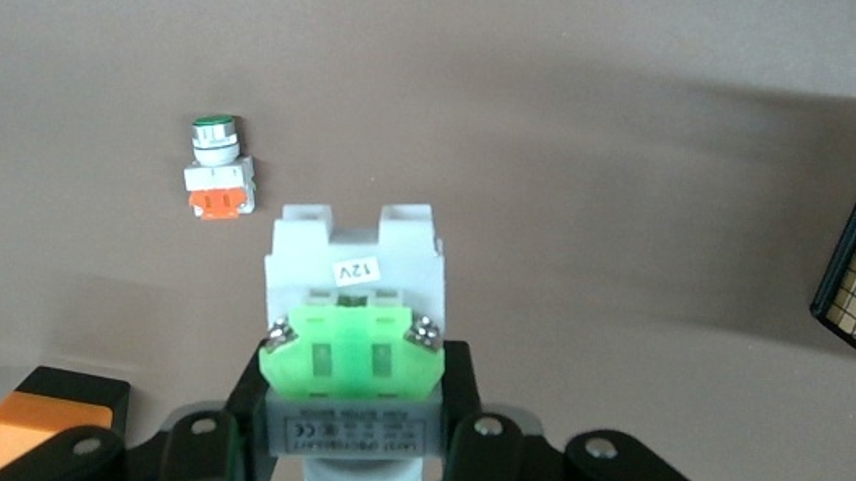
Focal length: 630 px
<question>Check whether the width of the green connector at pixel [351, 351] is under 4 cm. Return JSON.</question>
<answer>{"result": true}</answer>
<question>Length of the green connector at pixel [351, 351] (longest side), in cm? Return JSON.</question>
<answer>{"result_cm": 3.9}</answer>
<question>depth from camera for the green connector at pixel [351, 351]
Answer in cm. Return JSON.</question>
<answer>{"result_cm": 13.1}</answer>
